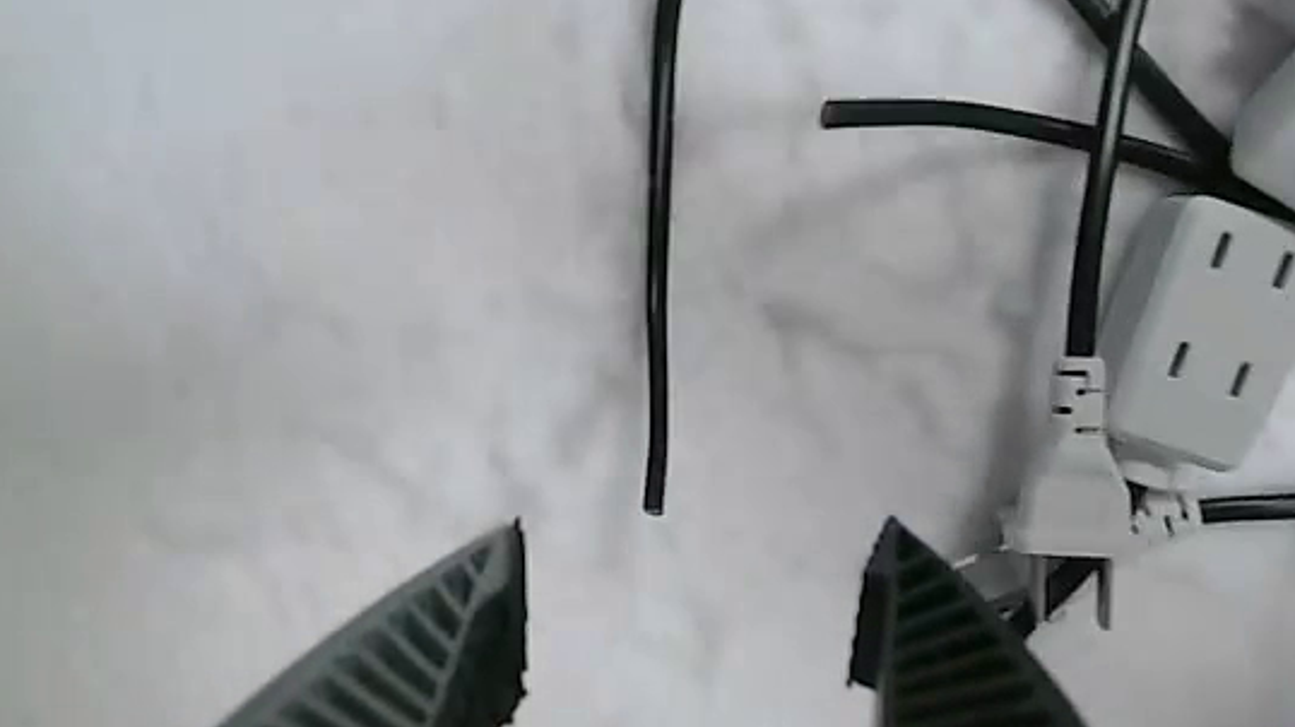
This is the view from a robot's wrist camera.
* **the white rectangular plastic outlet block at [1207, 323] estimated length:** 0.049 m.
